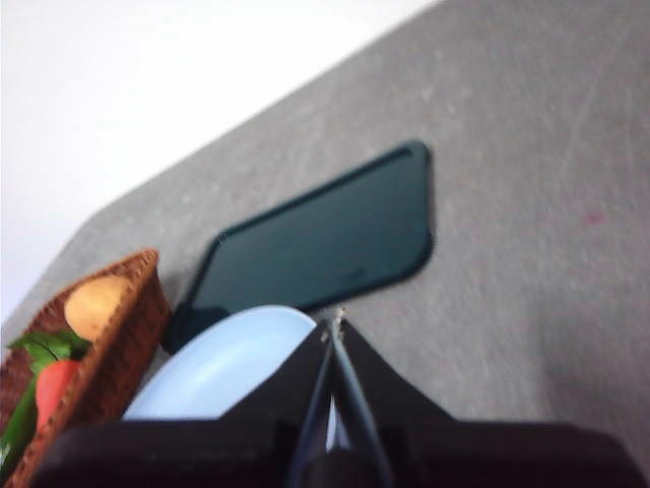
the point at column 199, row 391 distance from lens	0.341 meters
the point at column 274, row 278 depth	0.391 meters
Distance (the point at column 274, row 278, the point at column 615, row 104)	0.280 meters
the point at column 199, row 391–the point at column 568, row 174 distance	0.295 meters
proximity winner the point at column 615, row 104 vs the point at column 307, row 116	The point at column 615, row 104
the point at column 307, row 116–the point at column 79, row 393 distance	0.446 meters
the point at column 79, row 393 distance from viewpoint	0.336 meters
